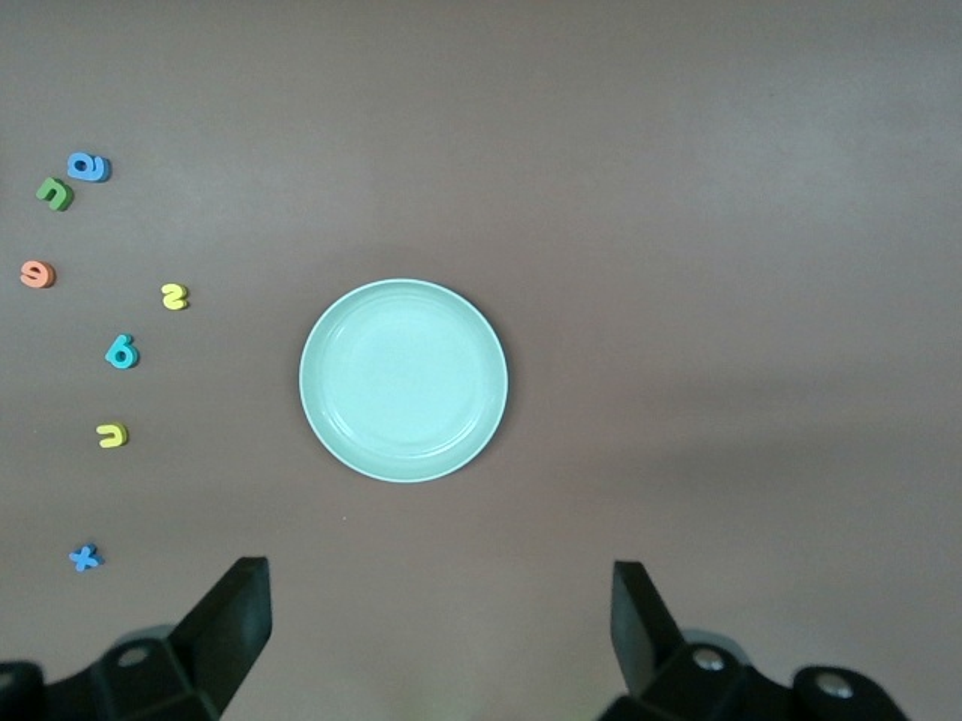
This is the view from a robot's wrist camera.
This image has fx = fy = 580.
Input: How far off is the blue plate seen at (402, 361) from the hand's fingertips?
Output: 416 millimetres away.
